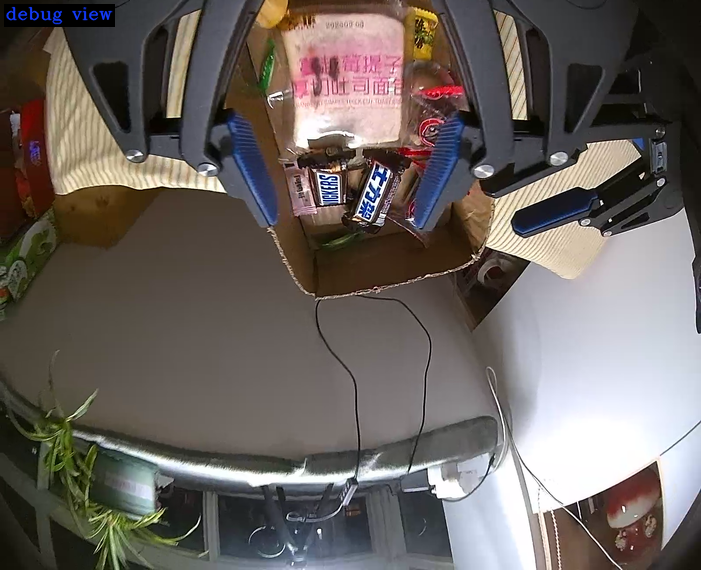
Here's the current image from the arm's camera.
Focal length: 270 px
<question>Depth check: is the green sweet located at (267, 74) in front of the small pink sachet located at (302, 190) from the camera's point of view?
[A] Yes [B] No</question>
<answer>A</answer>
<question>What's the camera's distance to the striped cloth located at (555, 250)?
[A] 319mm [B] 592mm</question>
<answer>A</answer>
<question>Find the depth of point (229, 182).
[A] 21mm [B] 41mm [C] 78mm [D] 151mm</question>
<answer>C</answer>
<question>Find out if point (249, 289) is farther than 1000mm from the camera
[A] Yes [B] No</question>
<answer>B</answer>
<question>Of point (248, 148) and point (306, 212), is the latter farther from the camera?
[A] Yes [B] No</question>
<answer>A</answer>
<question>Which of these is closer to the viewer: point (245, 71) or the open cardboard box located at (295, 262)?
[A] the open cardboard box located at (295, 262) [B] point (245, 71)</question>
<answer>B</answer>
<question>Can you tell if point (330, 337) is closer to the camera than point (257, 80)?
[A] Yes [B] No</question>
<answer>B</answer>
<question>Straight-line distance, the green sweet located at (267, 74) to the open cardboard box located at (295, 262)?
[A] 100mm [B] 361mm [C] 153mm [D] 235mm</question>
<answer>C</answer>
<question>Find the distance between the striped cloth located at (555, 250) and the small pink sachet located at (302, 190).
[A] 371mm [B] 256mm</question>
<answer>A</answer>
